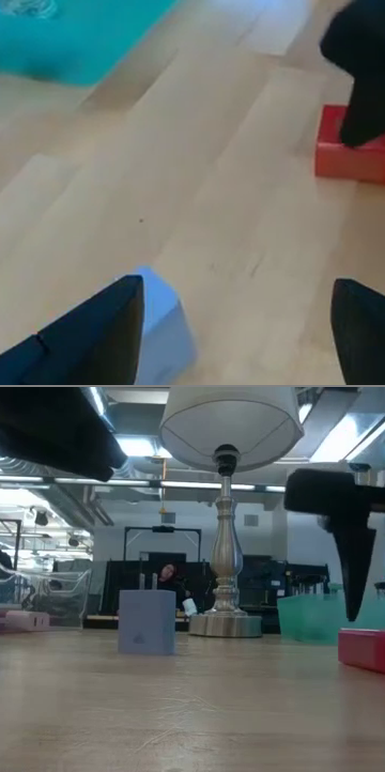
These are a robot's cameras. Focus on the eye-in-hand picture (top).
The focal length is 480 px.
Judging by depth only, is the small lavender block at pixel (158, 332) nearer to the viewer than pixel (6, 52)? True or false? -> True.
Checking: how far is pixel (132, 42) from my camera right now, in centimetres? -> 46.4 cm.
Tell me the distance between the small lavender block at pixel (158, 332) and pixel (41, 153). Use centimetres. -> 22.4 cm.
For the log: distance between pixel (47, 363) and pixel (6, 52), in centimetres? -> 43.6 cm.
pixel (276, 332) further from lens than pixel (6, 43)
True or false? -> False.
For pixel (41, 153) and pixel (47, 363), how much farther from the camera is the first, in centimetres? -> 31.4 cm.
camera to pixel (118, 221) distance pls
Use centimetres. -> 31.7 cm.
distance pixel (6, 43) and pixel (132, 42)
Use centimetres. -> 11.3 cm.
